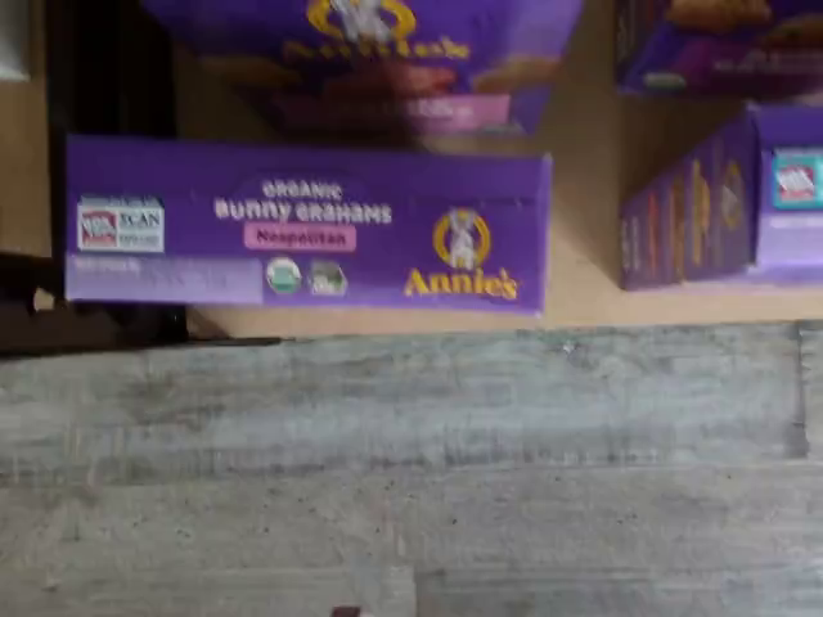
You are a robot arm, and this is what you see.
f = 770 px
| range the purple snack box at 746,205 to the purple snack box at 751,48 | 153 millimeters. |
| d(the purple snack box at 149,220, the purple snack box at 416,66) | 124 millimeters. |
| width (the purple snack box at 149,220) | 44 millimeters. |
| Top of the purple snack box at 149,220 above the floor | 280 millimeters. |
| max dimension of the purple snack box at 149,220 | 134 millimeters. |
